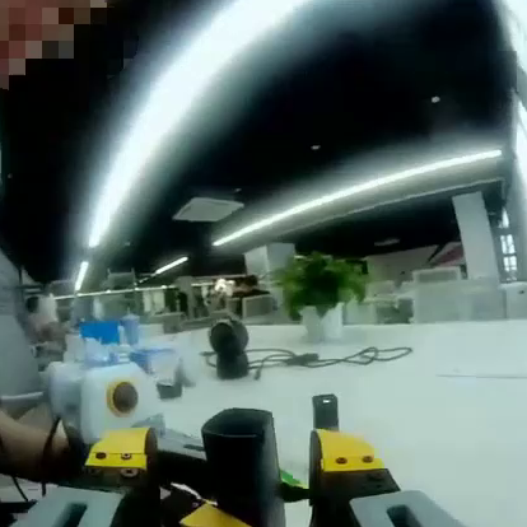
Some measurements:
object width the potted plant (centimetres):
23.2
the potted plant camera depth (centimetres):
84.1
